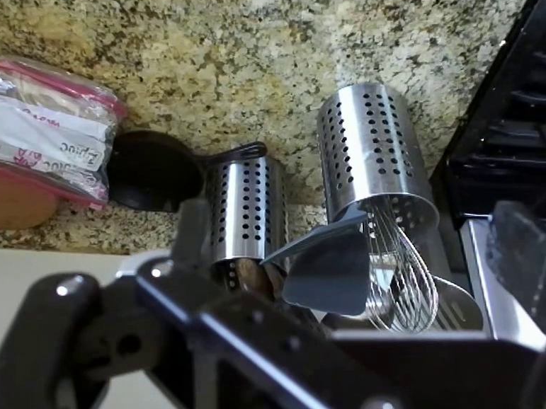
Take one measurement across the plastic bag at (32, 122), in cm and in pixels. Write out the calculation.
True size: about 13.9 cm
Endpoints: (16, 177), (50, 67)
Apparent size = sqrt((50 - 16)^2 + (177 - 67)^2) = 115 px
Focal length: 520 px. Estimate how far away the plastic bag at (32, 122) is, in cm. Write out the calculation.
Distance = focal length * true size / apparent size = 520 * 13.9 / 115 = 62.9 cm
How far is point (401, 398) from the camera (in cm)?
7.2
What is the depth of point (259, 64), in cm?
63.1
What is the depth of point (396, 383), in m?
0.083
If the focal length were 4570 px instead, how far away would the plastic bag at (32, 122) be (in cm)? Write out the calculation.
Distance = focal length * true size / apparent size = 4570 * 13.9 / 115 = 552.4 cm
